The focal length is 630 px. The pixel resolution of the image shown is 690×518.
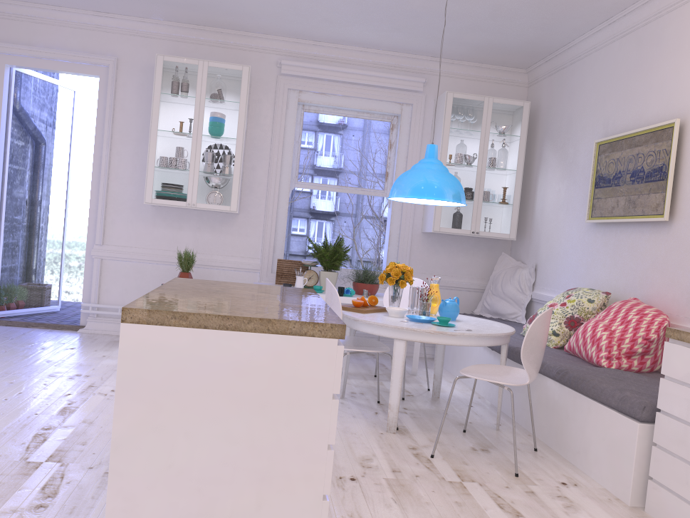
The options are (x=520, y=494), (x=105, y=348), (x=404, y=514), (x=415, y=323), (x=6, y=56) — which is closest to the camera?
(x=404, y=514)

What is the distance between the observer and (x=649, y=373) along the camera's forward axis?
3.71 metres

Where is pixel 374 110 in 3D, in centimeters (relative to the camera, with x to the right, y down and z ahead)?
(29, -145, 621)

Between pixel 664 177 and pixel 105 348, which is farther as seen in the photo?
pixel 105 348

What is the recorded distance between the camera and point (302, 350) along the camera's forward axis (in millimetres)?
1880

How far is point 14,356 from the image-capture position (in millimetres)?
4636

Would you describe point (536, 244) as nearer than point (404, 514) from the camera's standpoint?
No

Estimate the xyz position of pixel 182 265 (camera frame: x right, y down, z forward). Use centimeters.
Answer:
(-141, 6, 547)

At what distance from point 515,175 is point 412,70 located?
143cm

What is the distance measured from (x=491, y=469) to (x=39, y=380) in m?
2.85

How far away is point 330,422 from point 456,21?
4137mm

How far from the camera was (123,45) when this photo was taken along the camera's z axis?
19.1 feet

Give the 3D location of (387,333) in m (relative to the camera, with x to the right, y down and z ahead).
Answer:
(0.25, 0.43, 3.67)

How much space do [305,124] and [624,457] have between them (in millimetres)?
4322

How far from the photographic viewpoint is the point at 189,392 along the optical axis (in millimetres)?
1843

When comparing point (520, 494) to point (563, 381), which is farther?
point (563, 381)

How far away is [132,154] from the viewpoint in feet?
19.3

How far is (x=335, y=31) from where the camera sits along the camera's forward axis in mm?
5669

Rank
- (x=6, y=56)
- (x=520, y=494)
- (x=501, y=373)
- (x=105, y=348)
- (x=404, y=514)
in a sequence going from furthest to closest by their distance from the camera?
(x=6, y=56) → (x=105, y=348) → (x=501, y=373) → (x=520, y=494) → (x=404, y=514)

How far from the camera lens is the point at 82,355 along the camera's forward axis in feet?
16.1

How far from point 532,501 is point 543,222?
3363 millimetres

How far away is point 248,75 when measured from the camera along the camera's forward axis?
5607 mm

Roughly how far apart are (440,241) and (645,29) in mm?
2617
